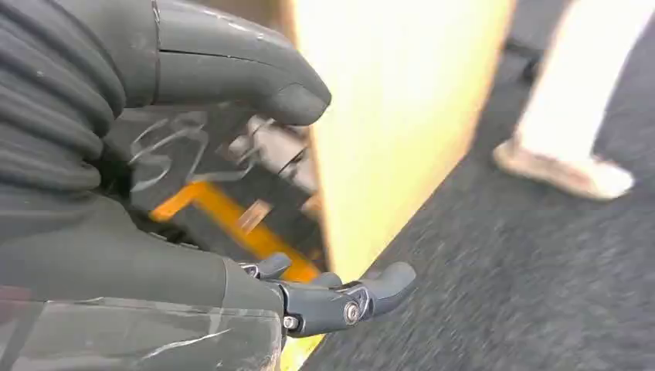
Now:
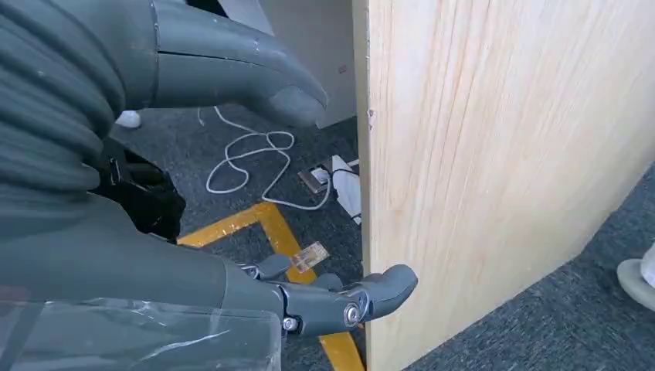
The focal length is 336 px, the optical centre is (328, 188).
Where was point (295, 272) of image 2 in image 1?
[241, 234]
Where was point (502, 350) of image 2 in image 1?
[432, 235]
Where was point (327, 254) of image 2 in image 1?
[268, 210]
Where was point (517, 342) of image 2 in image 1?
[441, 226]
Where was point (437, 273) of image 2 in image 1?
[368, 169]
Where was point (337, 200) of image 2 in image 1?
[263, 158]
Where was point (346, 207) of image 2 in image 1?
[273, 161]
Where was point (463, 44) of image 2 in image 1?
out of view
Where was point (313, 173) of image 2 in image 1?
[233, 145]
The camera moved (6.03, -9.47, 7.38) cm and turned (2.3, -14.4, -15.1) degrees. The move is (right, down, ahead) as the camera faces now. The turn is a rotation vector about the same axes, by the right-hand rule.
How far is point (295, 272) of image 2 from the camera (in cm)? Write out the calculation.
Match in image 1: (241, 234)
Lens distortion: small
With the camera's turn undone = (241, 234) rotated by (-2.3, 14.4, 15.1) degrees = (316, 233)
Parallax in y = 233 − 272 = -39 px
Pixels from centre = 233 − 188 = 45 px
Depth = (focal length × move down − pixels from centre × move ahead) / parallax = (336 × (-9.47) − 45 × 7.38) / (-39) = (-3181.92 − 332.1) / (-39) = -3514.02 / (-39) = 90.1 cm
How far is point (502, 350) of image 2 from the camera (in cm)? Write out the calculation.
Match in image 1: (432, 235)
Lens distortion: small
With the camera's turn undone = (432, 235) rotated by (-2.3, 14.4, 15.1) degrees = (514, 296)
Parallax in y = 296 − 350 = -54 px
Pixels from centre = 296 − 188 = 108 px
Depth = (focal length × move down − pixels from centre × move ahead) / parallax = (336 × (-9.47) − 108 × 7.38) / (-54) = (-3181.92 − 797.04) / (-54) = -3978.96 / (-54) = 73.7 cm
